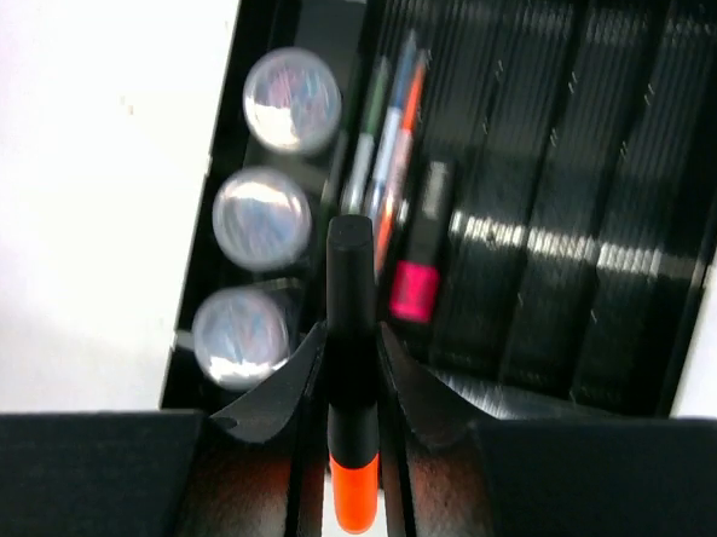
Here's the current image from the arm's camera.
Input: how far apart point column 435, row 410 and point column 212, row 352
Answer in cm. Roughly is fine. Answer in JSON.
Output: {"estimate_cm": 25}
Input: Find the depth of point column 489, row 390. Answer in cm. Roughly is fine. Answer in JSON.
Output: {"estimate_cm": 31}
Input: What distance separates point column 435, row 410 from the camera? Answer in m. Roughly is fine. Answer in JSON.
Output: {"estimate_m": 0.08}
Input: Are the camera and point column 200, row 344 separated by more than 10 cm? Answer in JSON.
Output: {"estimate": true}
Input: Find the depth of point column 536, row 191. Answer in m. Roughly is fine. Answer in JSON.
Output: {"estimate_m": 0.30}
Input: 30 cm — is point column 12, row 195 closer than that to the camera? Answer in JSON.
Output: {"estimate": false}
